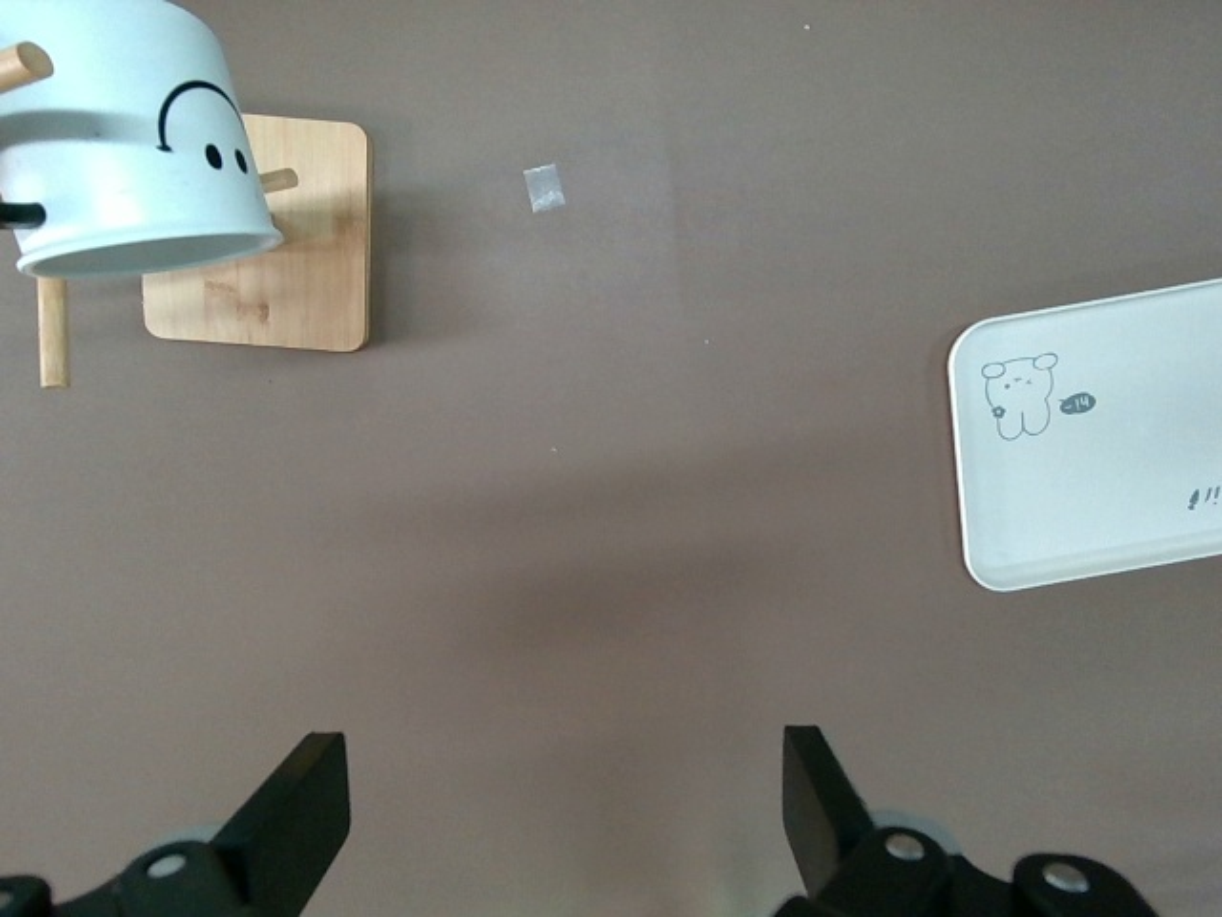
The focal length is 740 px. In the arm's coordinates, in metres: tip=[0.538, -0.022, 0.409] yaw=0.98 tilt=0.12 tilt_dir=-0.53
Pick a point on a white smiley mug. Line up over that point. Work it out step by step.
White smiley mug: pixel (125, 148)
Where the gripper would land: (599, 435)
Gap right in the picture ≈ -0.160 m
Gap up in the picture ≈ 0.154 m
Picture right, in the arm's axes = (cos(yaw), sin(yaw)) = (cos(0.98), sin(0.98)) = (0.557, 0.830)
Picture up, in the arm's axes = (-sin(yaw), cos(yaw)) = (-0.830, 0.557)
Move = gap right × picture right + gap up × picture up = -0.160 × (0.557, 0.830) + 0.154 × (-0.830, 0.557) = (-0.217, -0.047) m
Target = tip + move = (0.538, -0.022) + (-0.217, -0.047) = (0.321, -0.069) m
Length of the move = √((-0.217)² + (-0.047)²) = 0.222 m
Lined up before moving (within 0.02 m)? 0.222 ≥ 0.02, so no
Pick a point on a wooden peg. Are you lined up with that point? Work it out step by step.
Wooden peg: pixel (52, 291)
Where the gripper would land: (599, 435)
Gap right in the picture ≈ -0.230 m
Gap up in the picture ≈ 0.107 m
Picture right, in the arm's axes = (cos(yaw), sin(yaw)) = (cos(0.98), sin(0.98)) = (0.557, 0.830)
Picture up, in the arm's axes = (-sin(yaw), cos(yaw)) = (-0.830, 0.557)
Move = gap right × picture right + gap up × picture up = -0.230 × (0.557, 0.830) + 0.107 × (-0.830, 0.557) = (-0.217, -0.131) m
Target = tip + move = (0.538, -0.022) + (-0.217, -0.131) = (0.321, -0.153) m
Length of the move = √((-0.217)² + (-0.131)²) = 0.253 m
Lined up (within 0.02 m)? 0.253 ≥ 0.02, so no
